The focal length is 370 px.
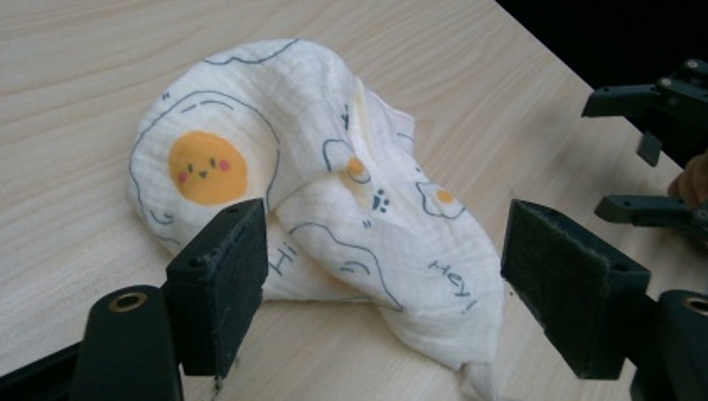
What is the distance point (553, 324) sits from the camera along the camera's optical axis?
0.082m

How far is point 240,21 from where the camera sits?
24.4cm

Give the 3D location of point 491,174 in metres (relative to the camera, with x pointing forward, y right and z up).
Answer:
(0.258, 0.097, 0.018)

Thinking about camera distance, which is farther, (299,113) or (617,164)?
(617,164)

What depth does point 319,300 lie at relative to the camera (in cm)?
16.6

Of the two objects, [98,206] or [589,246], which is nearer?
[589,246]

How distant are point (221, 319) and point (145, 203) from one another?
0.096 meters

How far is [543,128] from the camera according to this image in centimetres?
30.8

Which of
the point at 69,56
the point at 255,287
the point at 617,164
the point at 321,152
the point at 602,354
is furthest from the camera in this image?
the point at 617,164

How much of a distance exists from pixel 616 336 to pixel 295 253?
0.121m

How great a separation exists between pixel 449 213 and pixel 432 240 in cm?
1.9

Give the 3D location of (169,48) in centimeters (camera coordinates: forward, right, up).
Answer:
(21.2, -10.7, 8.9)

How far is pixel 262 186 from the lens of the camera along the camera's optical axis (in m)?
0.158

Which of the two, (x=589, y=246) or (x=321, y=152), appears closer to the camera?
(x=589, y=246)

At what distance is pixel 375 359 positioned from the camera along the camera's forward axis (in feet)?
0.556

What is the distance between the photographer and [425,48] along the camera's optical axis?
30.5 centimetres

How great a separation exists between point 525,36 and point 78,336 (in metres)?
0.430

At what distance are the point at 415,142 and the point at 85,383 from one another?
222 mm

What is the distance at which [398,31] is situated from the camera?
0.994 feet

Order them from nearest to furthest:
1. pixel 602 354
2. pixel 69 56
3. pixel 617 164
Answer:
1. pixel 602 354
2. pixel 69 56
3. pixel 617 164

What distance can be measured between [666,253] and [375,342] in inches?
10.33

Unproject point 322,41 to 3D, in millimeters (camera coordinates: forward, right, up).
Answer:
(263, -23, 115)

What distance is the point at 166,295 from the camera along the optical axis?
0.068m
